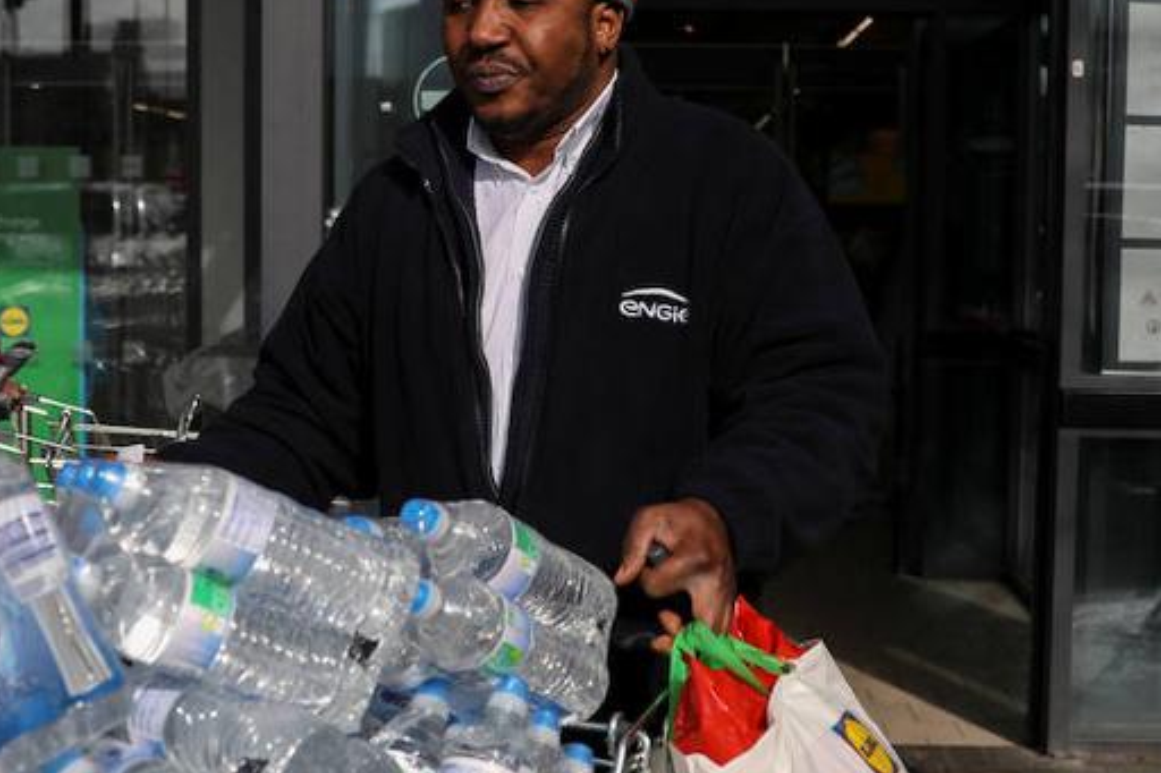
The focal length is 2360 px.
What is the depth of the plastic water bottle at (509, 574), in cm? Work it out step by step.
Endpoints: (402, 506), (615, 617)
Real size: about 29.3 cm
Size in the image = sqrt((615 - 402)^2 + (617 - 506)^2) = 240 px
Distance = focal length * real size / size in the image = 2360 * 29.3 / 240 = 288.1 cm
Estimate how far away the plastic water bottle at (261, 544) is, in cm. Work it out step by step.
Endpoints: (65, 467), (414, 608)
Real size: about 41.5 cm
Size in the image = sqrt((414 - 65)^2 + (608 - 467)^2) = 376 px
Distance = focal length * real size / size in the image = 2360 * 41.5 / 376 = 260.5 cm
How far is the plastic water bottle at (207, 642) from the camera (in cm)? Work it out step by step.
Endpoints: (80, 591), (377, 681)
Real size: about 33.1 cm
Size in the image = sqrt((377 - 80)^2 + (681 - 591)^2) = 310 px
Distance = focal length * real size / size in the image = 2360 * 33.1 / 310 = 252.0 cm
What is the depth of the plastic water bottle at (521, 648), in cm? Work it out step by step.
Endpoints: (414, 612), (608, 678)
Real size: about 24.2 cm
Size in the image = sqrt((608 - 414)^2 + (678 - 612)^2) = 205 px
Distance = focal length * real size / size in the image = 2360 * 24.2 / 205 = 278.6 cm
